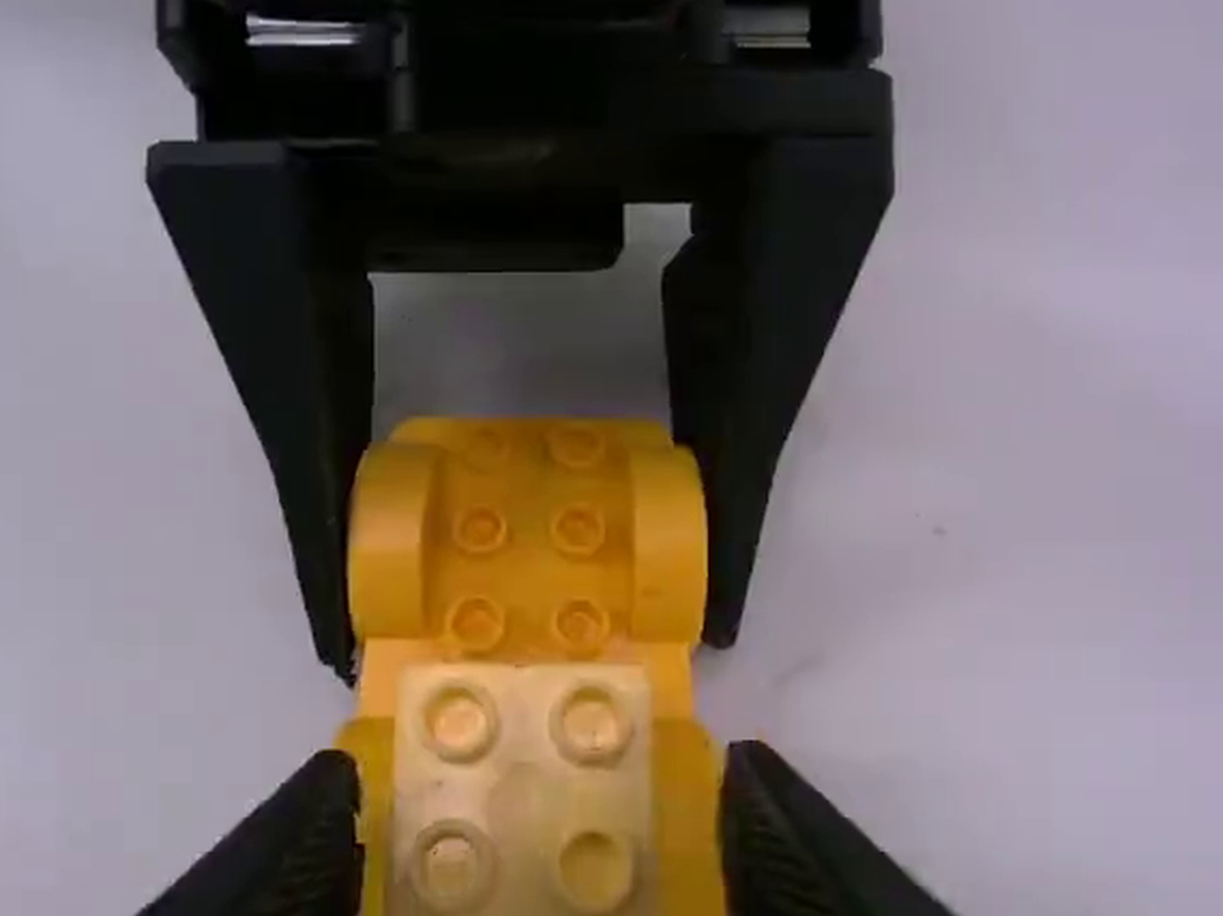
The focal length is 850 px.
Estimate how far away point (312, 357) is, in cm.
11.6
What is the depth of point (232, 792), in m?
0.142
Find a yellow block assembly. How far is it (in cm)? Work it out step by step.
Location: (528, 554)
Edges: (358, 713), (692, 697)
Apparent size = √((692 - 358)² + (713 - 697)²) = 334 px
True size ≈ 5.0 cm
Distance = focal length · true size / apparent size = 850 · 5.0 / 334 = 12.7 cm
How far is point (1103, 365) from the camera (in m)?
0.179
